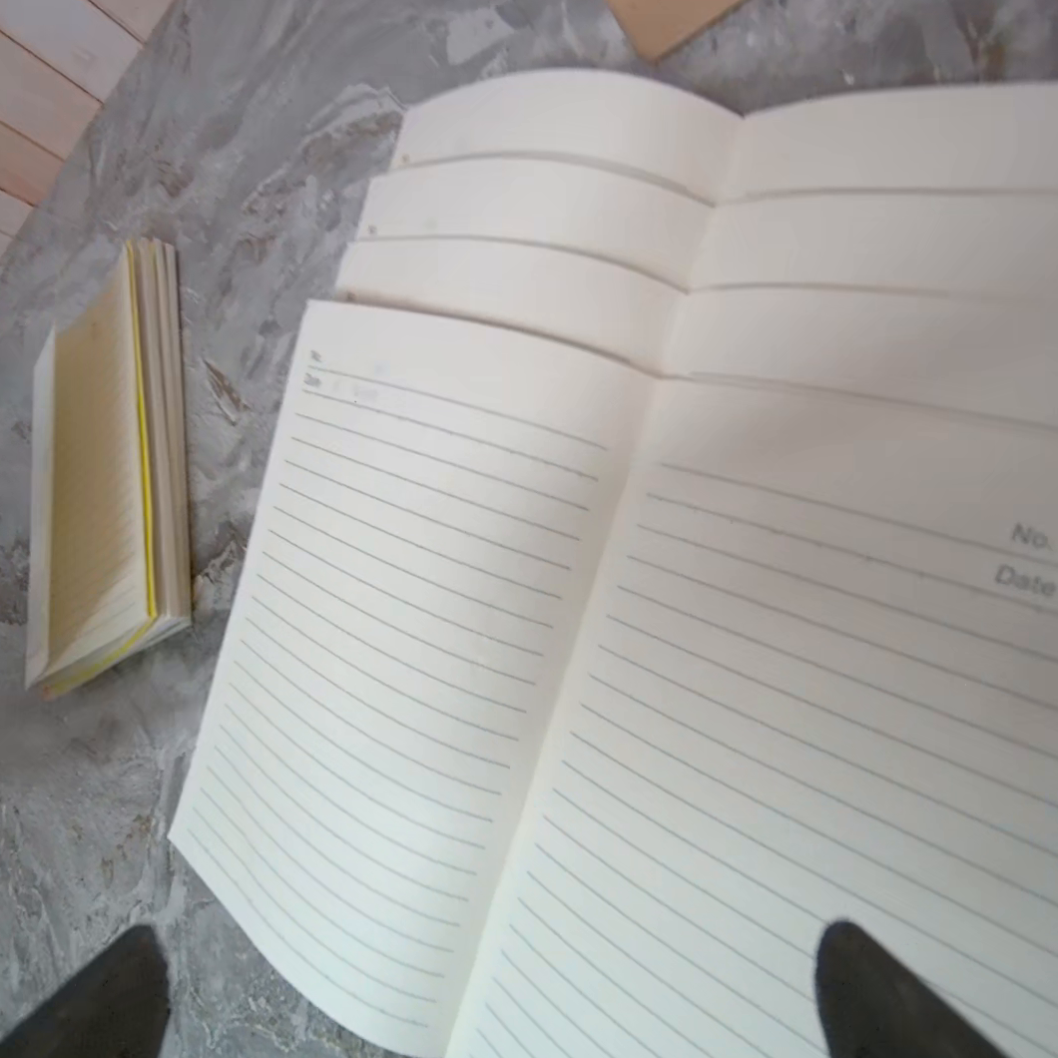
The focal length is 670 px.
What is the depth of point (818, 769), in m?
0.160
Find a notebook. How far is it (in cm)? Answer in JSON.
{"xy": [111, 460], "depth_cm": 36.1}
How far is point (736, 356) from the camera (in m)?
0.184
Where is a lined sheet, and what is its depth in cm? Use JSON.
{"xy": [450, 435], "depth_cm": 22.1}
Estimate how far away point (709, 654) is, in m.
0.180
